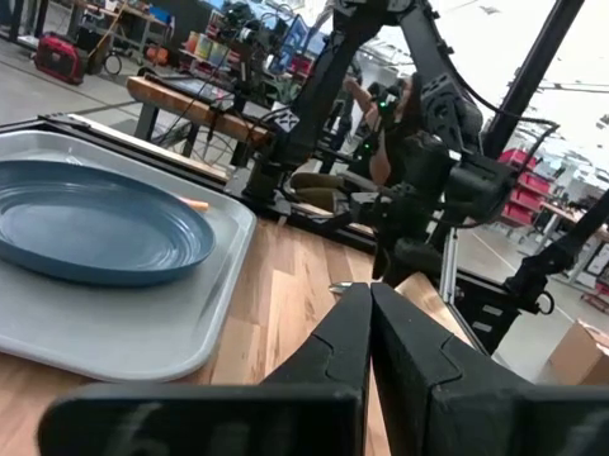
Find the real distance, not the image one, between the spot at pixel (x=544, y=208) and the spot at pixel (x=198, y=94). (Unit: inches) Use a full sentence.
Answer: As the crow flies, the spot at pixel (x=544, y=208) to the spot at pixel (x=198, y=94) is 162 in.
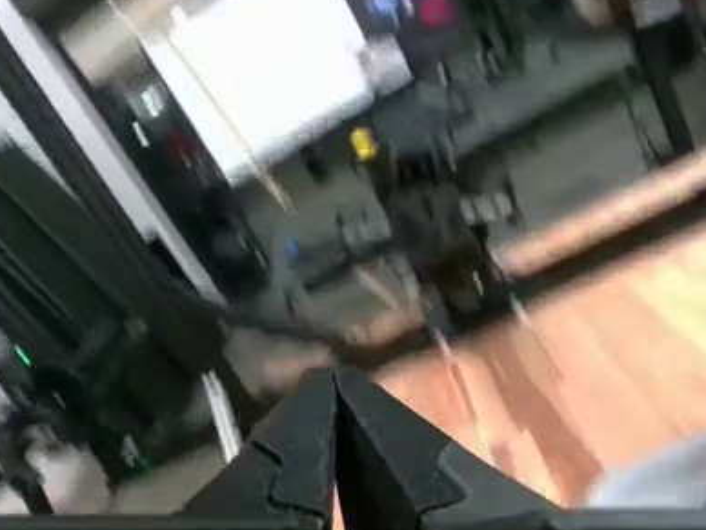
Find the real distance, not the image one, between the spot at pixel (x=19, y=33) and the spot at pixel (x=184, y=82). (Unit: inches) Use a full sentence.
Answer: As the crow flies, the spot at pixel (x=19, y=33) to the spot at pixel (x=184, y=82) is 45 in.
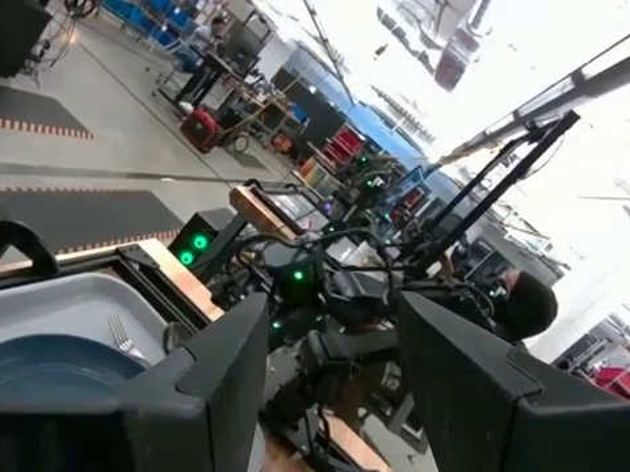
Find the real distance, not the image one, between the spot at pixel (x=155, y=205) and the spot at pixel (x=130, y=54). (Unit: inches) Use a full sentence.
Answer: As the crow flies, the spot at pixel (x=155, y=205) to the spot at pixel (x=130, y=54) is 144 in.
